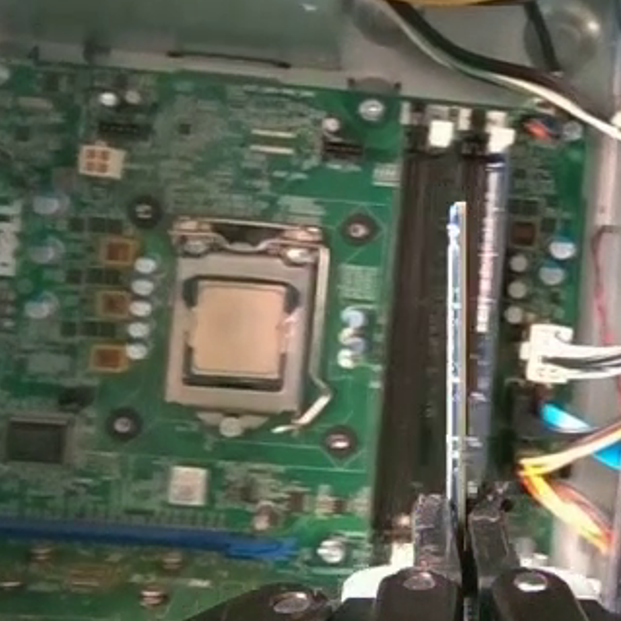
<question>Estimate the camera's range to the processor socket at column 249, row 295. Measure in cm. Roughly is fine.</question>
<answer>27 cm.</answer>
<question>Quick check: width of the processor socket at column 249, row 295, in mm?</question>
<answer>51 mm.</answer>
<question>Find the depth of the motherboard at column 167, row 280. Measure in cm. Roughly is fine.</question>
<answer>27 cm.</answer>
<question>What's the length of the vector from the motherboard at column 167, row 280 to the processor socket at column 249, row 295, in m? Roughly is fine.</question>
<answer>0.03 m.</answer>
